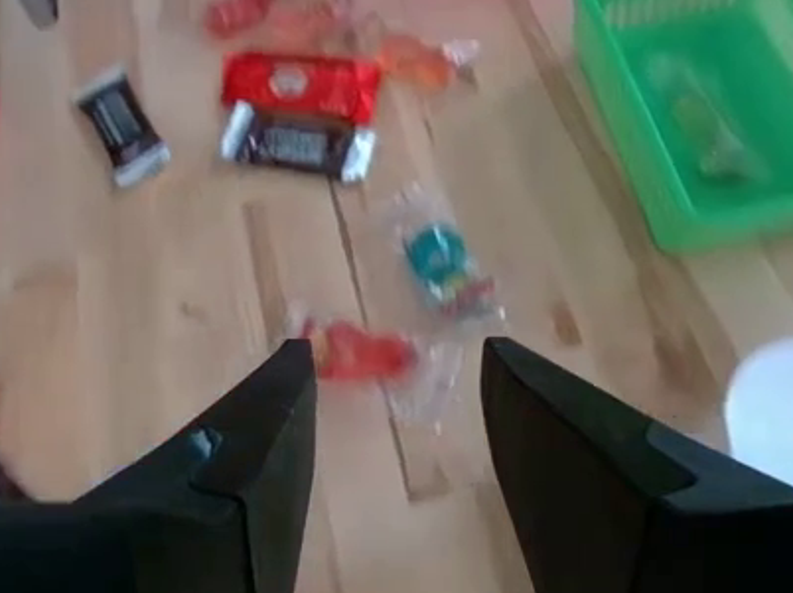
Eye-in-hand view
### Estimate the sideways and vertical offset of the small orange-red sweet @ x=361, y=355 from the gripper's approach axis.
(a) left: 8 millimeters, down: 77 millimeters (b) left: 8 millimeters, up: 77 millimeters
a

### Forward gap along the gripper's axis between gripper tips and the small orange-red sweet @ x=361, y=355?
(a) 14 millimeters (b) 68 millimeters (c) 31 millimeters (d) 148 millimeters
d

